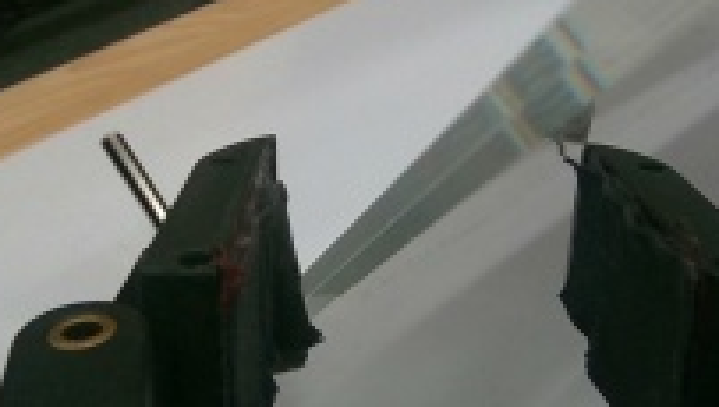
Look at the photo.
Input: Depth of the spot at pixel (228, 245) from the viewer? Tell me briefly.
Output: The range from the camera to the spot at pixel (228, 245) is 8.0 cm.
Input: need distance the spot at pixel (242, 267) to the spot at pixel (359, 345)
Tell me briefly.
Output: Going straight from the spot at pixel (242, 267) to the spot at pixel (359, 345) covers 13.1 cm.
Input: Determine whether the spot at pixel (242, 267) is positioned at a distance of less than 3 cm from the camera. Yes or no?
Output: no
